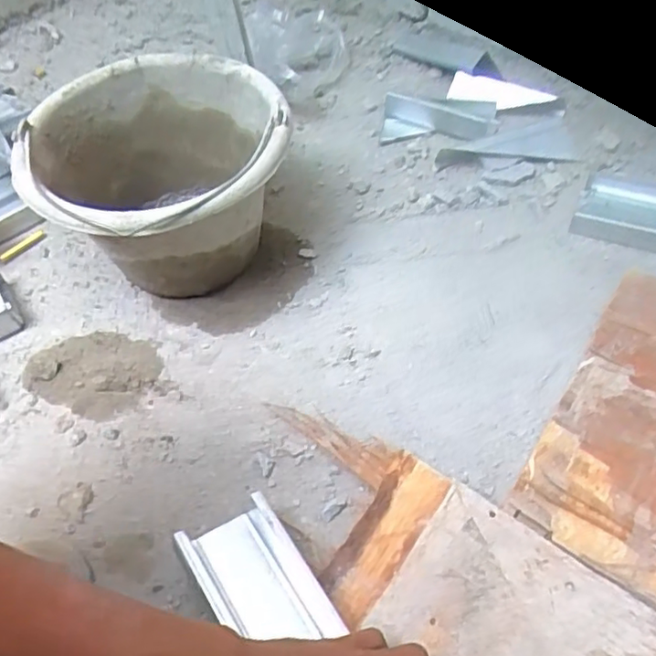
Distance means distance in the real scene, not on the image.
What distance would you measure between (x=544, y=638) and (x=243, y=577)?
224mm

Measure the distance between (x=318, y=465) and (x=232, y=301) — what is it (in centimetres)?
21.9

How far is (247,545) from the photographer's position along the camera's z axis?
0.49 meters

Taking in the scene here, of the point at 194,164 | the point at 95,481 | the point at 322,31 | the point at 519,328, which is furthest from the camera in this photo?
the point at 322,31

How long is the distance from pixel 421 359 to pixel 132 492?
0.30 meters

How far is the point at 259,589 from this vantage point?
46.9 centimetres

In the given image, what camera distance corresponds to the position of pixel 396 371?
1.989 feet

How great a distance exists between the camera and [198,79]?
0.64m

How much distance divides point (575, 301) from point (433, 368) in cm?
17.1

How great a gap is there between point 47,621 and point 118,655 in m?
0.04

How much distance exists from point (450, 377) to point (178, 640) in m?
0.37

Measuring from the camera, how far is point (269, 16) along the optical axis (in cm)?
93.1

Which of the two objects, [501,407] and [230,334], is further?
[230,334]

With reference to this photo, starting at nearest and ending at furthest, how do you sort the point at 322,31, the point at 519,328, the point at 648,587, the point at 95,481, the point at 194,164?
the point at 648,587, the point at 95,481, the point at 519,328, the point at 194,164, the point at 322,31

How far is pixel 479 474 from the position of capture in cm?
53.8

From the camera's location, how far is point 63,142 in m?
0.64

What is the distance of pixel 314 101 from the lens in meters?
0.89

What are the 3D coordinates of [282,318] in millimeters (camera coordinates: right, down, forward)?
(-48, -10, 659)

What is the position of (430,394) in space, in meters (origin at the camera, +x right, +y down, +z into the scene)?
(0.098, 0.063, 0.589)

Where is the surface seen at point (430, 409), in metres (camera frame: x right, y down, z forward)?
(0.097, 0.077, 0.580)

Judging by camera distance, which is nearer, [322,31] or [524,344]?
[524,344]

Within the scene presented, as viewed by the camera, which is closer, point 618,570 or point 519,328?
point 618,570

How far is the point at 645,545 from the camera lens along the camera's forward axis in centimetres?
47.3
